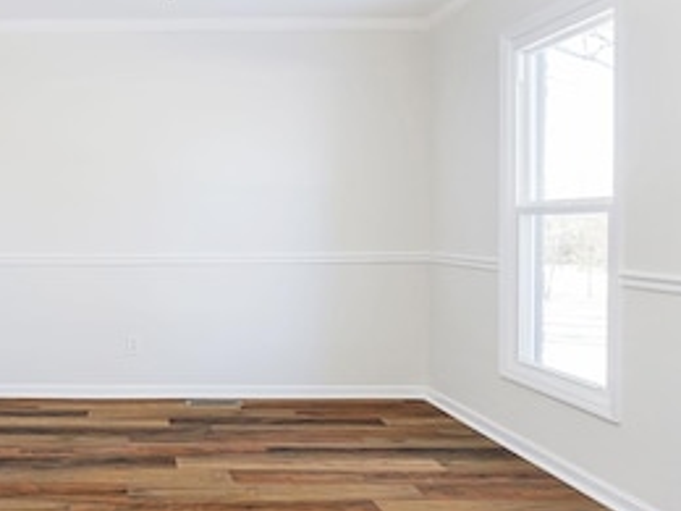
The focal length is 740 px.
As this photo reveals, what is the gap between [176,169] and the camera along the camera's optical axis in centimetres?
466

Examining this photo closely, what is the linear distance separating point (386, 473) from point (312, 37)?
107 inches

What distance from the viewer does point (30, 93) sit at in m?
4.39

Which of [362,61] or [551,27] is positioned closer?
[551,27]

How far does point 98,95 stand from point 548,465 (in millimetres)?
3213

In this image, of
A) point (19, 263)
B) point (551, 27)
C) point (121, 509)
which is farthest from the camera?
point (19, 263)

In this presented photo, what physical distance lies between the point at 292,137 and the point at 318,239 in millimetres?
682

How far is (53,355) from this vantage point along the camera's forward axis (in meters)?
4.53

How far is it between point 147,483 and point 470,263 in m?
2.27

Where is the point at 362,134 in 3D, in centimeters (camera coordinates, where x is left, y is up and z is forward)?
(-10, 78, 493)

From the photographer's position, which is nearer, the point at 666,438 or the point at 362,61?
the point at 666,438

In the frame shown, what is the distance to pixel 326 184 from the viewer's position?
4893 mm

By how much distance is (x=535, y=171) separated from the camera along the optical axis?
13.3 ft

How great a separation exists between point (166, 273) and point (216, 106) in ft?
3.71

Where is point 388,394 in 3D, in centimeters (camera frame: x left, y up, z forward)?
(-26, -89, 506)

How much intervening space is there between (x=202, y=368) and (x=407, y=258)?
59.1 inches

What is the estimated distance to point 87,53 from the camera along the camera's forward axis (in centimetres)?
445

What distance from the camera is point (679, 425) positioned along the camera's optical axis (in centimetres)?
301

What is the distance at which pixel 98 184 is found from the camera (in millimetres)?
4539

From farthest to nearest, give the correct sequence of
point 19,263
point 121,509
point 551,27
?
point 19,263 > point 551,27 > point 121,509

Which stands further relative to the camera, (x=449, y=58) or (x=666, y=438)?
(x=449, y=58)

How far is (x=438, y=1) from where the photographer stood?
4566 mm

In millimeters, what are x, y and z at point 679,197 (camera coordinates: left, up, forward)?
(-1138, 213, 2979)
